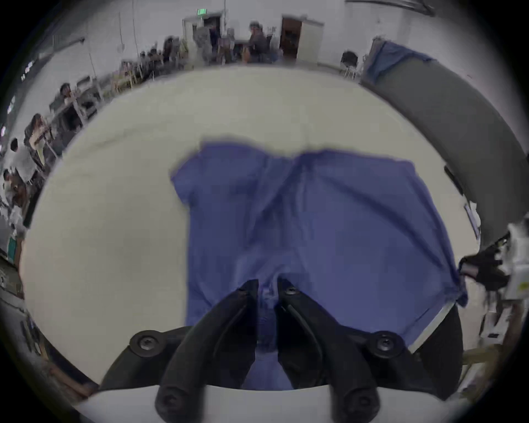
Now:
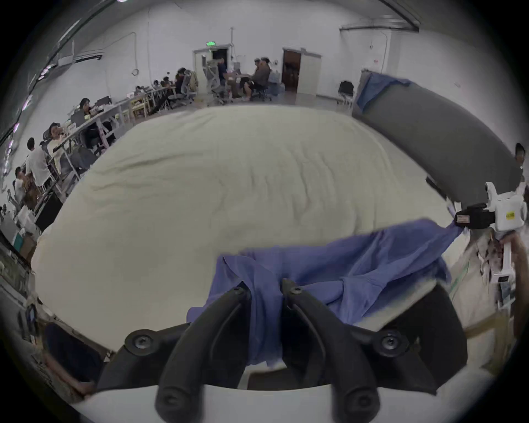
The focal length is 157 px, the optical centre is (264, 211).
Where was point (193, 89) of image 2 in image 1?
[183, 56]
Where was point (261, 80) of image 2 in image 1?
[259, 45]
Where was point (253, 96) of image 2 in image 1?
[251, 61]
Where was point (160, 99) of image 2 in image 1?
[147, 70]
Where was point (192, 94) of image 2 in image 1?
[182, 61]
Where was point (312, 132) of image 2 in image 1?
[320, 95]
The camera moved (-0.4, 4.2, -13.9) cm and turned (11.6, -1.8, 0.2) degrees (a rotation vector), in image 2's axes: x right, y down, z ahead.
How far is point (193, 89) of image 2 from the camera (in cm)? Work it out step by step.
In image 1: (183, 56)
Lens distortion: too large to triangulate
Depth by eye ~ 371.9 cm
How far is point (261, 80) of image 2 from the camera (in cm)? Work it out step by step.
In image 1: (259, 45)
Lens distortion: too large to triangulate
Depth by eye ~ 309.6 cm
